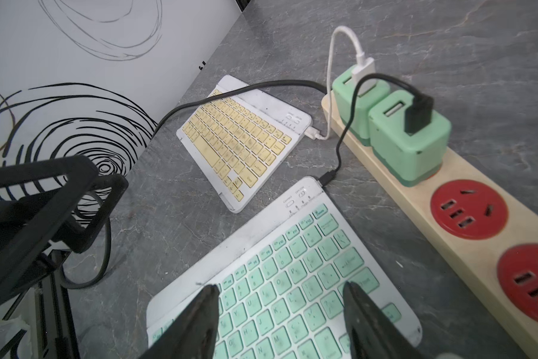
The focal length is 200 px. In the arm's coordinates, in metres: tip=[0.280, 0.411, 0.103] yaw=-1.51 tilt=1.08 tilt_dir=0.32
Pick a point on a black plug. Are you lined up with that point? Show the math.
Black plug: pixel (419, 112)
Going straight down, the gripper lands at: (327, 301)
Error right in the picture ≈ 0.077 m
Error up in the picture ≈ 0.071 m
Picture right, in the arm's axes = (cos(yaw), sin(yaw)) = (cos(-1.51), sin(-1.51)) = (0.061, -0.998)
Picture up, in the arm's axes = (-sin(yaw), cos(yaw)) = (0.998, 0.061)
Move = error right × picture right + error up × picture up = 0.077 × (0.061, -0.998) + 0.071 × (0.998, 0.061) = (0.076, -0.073) m
Target = tip + move = (0.280, 0.411) + (0.076, -0.073) = (0.356, 0.338) m
Length of the move = √(0.076² + (-0.073)²) = 0.105 m
Lined up (within 0.02 m)? 0.105 ≥ 0.02, so no
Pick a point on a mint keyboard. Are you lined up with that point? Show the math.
Mint keyboard: pixel (281, 305)
Going straight down, the gripper lands at: (327, 301)
Error right in the picture ≈ -0.041 m
Error up in the picture ≈ -0.002 m
Picture right, in the arm's axes = (cos(yaw), sin(yaw)) = (cos(-1.51), sin(-1.51)) = (0.061, -0.998)
Picture up, in the arm's axes = (-sin(yaw), cos(yaw)) = (0.998, 0.061)
Move = error right × picture right + error up × picture up = -0.041 × (0.061, -0.998) + (-0.002) × (0.998, 0.061) = (-0.004, 0.041) m
Target = tip + move = (0.280, 0.411) + (-0.004, 0.041) = (0.276, 0.452) m
Length of the move = √((-0.004)² + 0.041²) = 0.041 m
Lined up (within 0.02 m)? 0.041 ≥ 0.02, so no
